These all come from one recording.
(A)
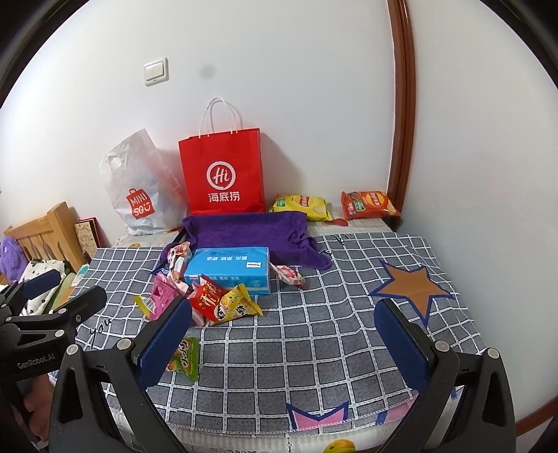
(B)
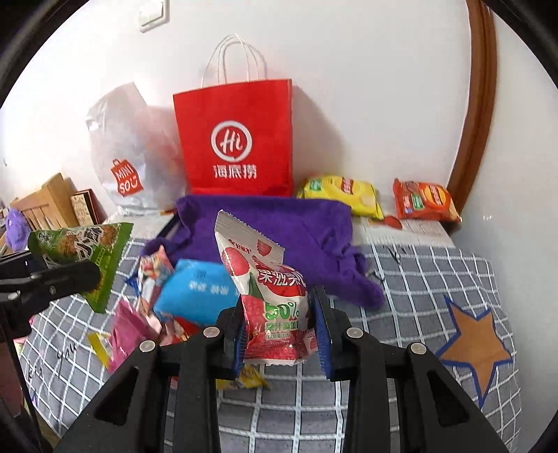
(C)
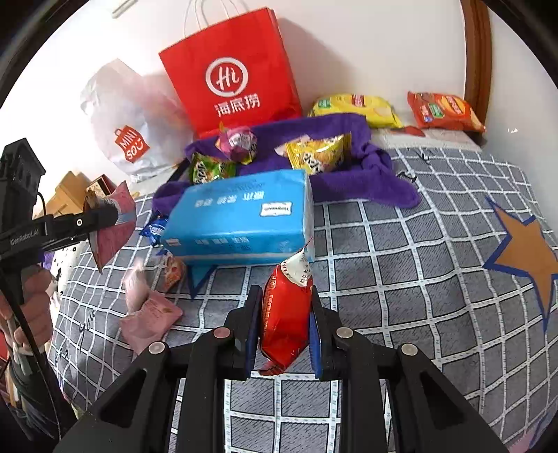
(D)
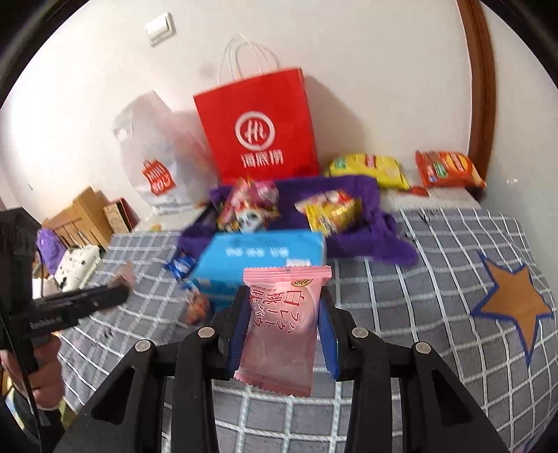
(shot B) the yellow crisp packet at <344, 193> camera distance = 443 millimetres
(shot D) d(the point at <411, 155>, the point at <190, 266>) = 575 millimetres
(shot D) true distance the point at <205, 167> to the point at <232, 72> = 253 millimetres
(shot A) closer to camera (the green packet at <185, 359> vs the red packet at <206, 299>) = the green packet
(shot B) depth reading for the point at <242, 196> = 440 millimetres
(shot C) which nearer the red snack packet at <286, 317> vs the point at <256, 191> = the red snack packet at <286, 317>
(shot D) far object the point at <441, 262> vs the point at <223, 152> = the point at <223, 152>
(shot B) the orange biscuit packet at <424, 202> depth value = 434 millimetres
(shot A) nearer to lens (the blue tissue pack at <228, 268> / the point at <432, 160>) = the blue tissue pack at <228, 268>
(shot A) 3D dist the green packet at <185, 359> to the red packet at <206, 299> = 104 millimetres
